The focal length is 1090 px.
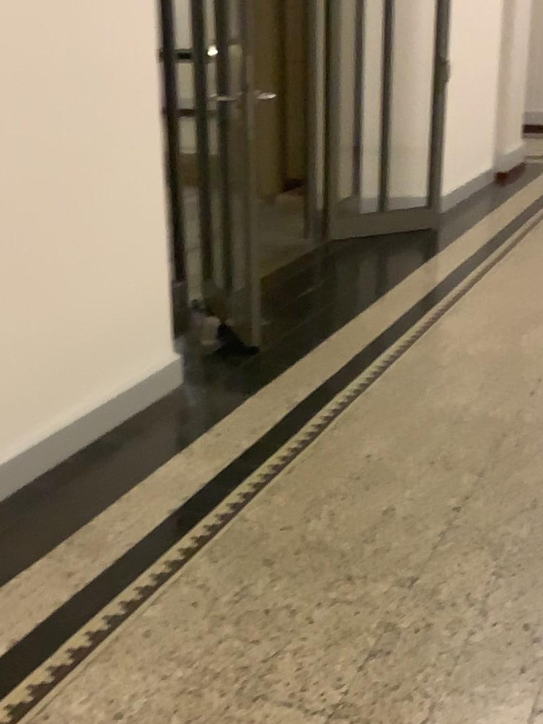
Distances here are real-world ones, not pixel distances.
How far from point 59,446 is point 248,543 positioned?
2.94ft

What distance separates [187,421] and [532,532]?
1.41 meters

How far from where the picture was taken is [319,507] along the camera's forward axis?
3.29 m

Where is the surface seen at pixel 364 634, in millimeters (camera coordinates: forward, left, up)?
(2609, -228, -667)

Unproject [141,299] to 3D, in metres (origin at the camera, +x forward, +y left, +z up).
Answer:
(4.09, 0.48, 0.23)

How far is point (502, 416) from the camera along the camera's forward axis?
3.95m

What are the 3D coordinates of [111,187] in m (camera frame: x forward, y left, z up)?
(3.80, 0.55, 0.59)

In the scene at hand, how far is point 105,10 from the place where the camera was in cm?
364

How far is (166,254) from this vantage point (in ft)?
14.0

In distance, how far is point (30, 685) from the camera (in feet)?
7.97

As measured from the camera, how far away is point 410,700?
2.35 m

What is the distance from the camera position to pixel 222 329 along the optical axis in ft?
15.4

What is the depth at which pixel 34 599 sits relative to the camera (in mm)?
2798

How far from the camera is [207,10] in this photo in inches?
166
